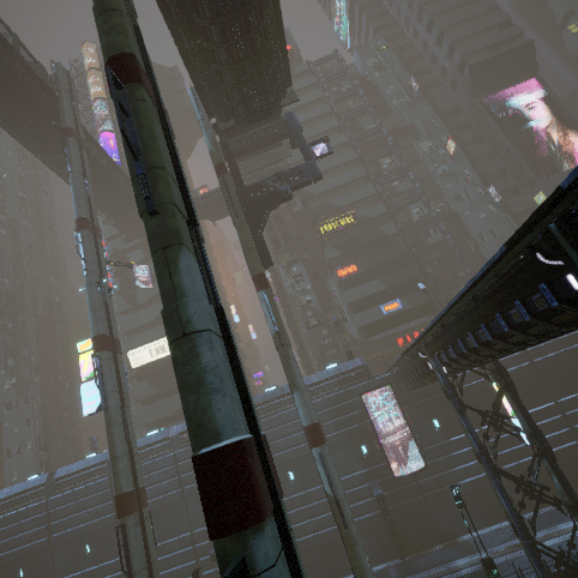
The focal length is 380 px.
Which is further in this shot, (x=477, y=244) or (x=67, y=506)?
(x=477, y=244)

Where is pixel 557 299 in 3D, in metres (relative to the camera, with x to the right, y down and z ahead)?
(5.77, 0.19, 8.68)

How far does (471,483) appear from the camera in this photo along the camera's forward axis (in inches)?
1180

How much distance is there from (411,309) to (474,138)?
94.5 ft

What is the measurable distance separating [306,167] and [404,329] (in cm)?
2407

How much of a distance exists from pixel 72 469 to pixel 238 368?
3614 centimetres

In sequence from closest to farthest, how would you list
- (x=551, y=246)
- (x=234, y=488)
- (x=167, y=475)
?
(x=234, y=488)
(x=551, y=246)
(x=167, y=475)

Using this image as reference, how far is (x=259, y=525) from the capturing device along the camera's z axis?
5485mm

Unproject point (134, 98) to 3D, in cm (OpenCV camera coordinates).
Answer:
(-345, -426, 815)

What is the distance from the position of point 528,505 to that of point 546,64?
80474 millimetres

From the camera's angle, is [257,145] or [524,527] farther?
[257,145]

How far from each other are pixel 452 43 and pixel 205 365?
63.6m

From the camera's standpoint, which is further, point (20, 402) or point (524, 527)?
point (20, 402)

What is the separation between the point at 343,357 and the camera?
46245 millimetres

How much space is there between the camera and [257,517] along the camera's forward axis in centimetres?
549

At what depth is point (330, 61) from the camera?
60.6m

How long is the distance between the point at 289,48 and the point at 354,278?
128ft

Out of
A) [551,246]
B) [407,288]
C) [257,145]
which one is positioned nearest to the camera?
[551,246]

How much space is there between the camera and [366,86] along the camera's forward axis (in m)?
58.0

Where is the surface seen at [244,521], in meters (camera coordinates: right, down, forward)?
(-0.63, 3.14, 5.39)

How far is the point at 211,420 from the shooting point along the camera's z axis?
5867 mm

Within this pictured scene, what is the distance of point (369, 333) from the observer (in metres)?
44.1

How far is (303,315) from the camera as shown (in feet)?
153
